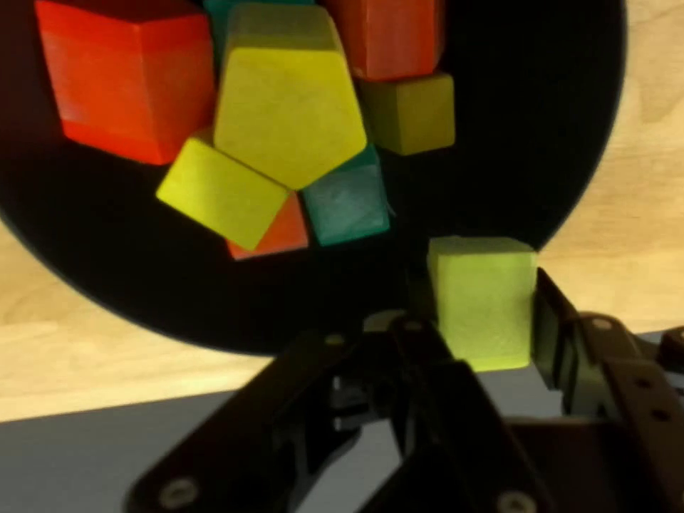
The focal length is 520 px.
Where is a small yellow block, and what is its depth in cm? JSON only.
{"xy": [219, 193], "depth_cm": 13.3}
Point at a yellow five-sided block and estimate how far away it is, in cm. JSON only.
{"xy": [291, 117], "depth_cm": 12.6}
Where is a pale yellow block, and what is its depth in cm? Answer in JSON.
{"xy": [484, 291], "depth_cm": 15.2}
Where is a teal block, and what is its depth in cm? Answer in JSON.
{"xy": [352, 203], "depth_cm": 17.6}
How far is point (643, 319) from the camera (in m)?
0.34
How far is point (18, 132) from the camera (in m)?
0.13
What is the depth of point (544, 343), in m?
0.14
